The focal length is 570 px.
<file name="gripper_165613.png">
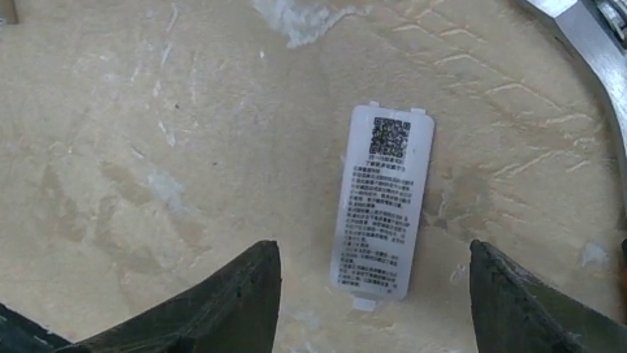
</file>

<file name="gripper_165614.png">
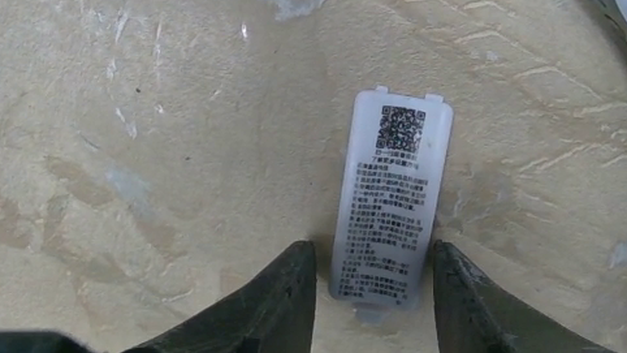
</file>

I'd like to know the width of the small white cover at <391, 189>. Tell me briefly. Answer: Around 2.5 cm, I'd say.
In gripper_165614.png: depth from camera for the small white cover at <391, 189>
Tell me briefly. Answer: Estimated at 14.4 cm.
